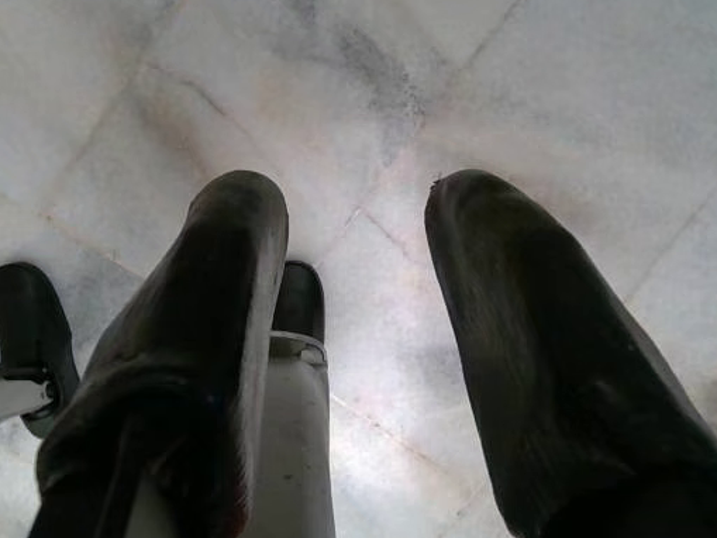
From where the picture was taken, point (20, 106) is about 0.595 m away.
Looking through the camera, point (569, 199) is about 0.674 m away.
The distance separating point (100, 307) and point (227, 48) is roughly 0.317 m.
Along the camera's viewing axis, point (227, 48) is 0.612 m out.
